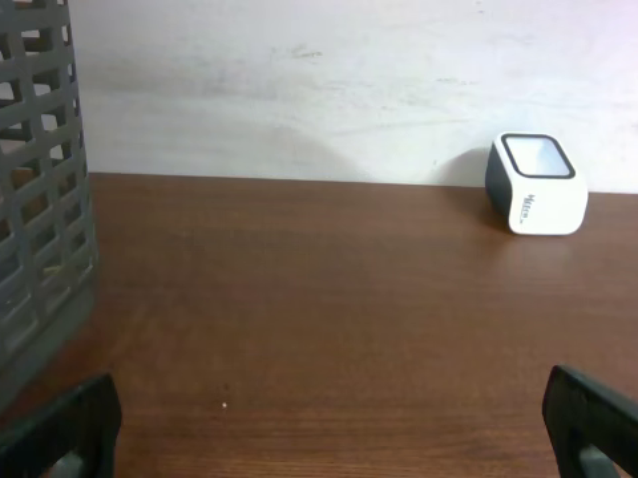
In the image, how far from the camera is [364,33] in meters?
0.541

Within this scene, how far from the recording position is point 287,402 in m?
0.293

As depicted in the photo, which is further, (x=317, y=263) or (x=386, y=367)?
(x=317, y=263)

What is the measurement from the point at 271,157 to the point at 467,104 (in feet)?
0.917

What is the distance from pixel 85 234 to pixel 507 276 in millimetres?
379

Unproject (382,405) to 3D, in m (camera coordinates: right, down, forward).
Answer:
(0.043, 0.114, 0.292)

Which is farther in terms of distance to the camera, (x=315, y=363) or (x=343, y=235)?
(x=343, y=235)

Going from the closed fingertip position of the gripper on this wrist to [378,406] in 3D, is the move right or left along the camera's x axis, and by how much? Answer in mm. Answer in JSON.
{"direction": "right", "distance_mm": 38}

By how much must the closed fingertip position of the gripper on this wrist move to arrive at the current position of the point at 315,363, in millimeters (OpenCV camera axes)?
(-5, 60, 230)

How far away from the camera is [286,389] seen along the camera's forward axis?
11.91 inches

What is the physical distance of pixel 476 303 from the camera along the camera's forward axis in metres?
0.387

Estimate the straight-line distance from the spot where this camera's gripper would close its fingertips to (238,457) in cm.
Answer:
19.6

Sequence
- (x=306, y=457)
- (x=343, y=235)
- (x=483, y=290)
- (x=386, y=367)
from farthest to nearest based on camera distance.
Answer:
(x=343, y=235), (x=483, y=290), (x=386, y=367), (x=306, y=457)

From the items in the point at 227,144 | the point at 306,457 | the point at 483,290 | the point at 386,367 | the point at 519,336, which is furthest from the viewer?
the point at 227,144

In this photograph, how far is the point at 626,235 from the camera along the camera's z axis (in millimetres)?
502

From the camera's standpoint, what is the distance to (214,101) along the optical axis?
594mm

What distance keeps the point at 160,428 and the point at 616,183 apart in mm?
662

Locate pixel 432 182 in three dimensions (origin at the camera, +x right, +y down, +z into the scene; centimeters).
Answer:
(16.7, -8.3, 62.6)

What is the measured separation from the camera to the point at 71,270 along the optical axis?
318mm

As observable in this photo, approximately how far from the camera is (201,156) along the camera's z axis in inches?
24.88

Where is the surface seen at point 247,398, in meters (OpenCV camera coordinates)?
(-0.048, 0.109, 0.296)

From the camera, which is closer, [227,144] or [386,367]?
[386,367]

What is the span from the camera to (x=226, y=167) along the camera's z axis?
638 mm

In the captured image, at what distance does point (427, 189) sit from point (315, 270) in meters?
0.261

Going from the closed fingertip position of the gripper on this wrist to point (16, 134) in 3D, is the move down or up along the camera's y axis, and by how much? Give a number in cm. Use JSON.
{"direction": "up", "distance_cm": 9.6}

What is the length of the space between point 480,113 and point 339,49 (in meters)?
0.207

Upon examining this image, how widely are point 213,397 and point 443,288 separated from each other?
0.229m
